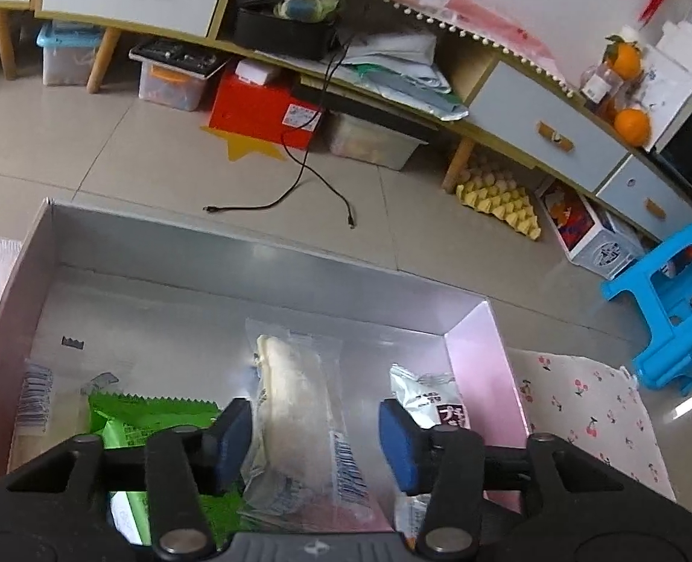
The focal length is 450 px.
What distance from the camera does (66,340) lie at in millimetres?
163

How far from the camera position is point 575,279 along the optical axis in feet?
3.879

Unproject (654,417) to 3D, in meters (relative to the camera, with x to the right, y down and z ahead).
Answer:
(0.855, 0.357, 0.977)

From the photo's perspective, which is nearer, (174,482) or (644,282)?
(174,482)

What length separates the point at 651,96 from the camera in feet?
3.004

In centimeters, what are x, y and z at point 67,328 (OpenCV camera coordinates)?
(-12.2, 2.0, 17.0)

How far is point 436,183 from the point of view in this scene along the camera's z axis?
112.7 cm

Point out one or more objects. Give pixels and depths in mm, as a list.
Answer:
- silver box [221,250]: 211 mm

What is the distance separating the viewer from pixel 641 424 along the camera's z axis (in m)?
0.334

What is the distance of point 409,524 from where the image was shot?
0.544ft

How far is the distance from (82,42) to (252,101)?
39.9cm

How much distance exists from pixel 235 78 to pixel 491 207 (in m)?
0.711

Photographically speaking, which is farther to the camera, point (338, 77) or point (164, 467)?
point (338, 77)

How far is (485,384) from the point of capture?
25.2cm

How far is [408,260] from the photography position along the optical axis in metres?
0.885

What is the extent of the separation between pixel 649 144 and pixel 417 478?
47.68 inches

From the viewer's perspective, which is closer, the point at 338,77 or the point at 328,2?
the point at 328,2

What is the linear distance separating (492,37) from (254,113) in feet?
1.683
